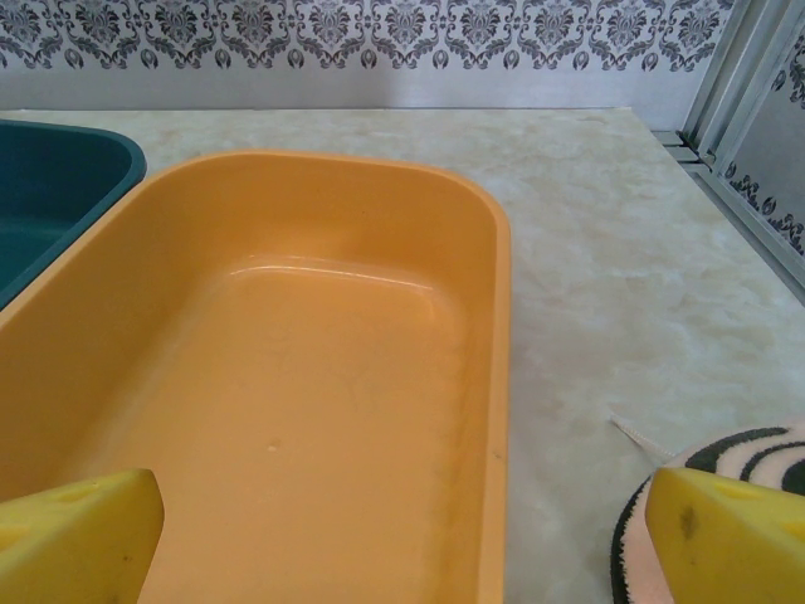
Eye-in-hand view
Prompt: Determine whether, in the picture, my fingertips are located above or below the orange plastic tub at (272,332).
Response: below

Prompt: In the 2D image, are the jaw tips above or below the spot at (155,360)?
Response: below

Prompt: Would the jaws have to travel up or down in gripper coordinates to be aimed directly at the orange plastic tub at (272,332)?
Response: down

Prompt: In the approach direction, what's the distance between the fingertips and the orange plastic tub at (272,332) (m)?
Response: 0.140 metres

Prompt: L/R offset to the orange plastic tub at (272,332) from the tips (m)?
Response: 0.063 metres to the left

